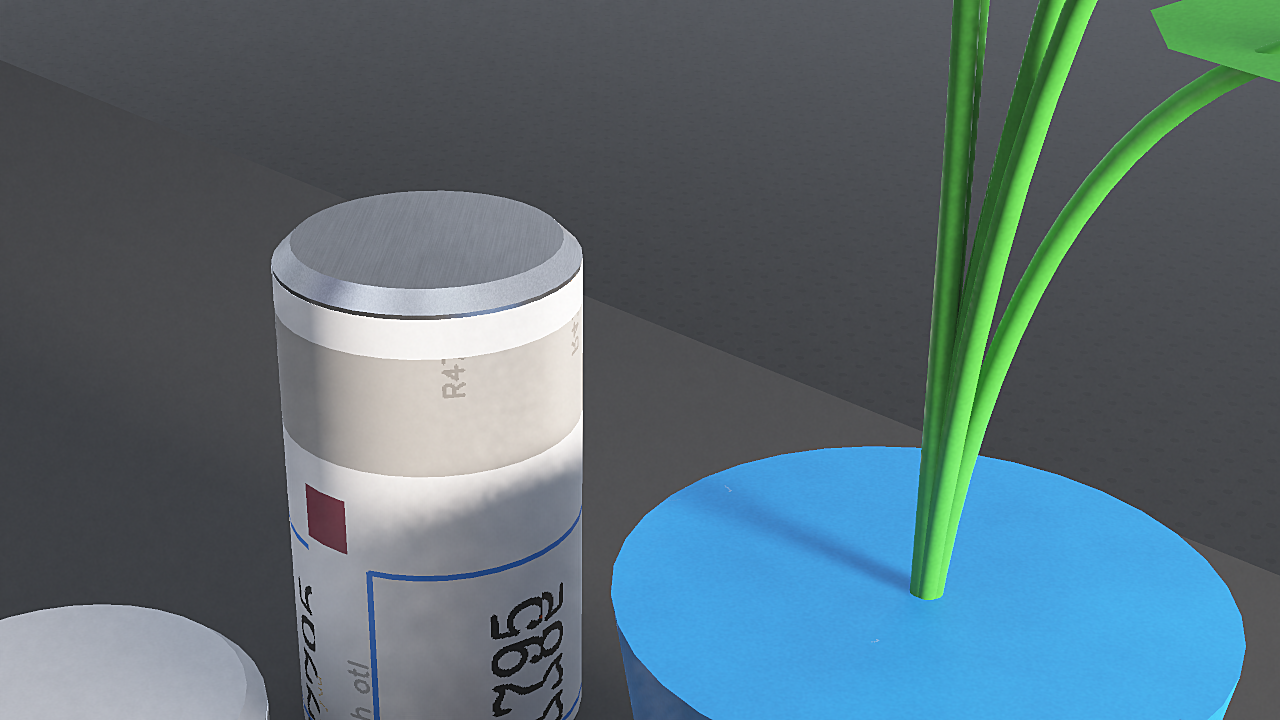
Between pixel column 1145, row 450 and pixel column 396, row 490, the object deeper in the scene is pixel column 1145, row 450.
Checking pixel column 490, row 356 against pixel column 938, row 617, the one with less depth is pixel column 938, row 617.
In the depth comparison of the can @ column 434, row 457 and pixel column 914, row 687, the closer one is pixel column 914, row 687.
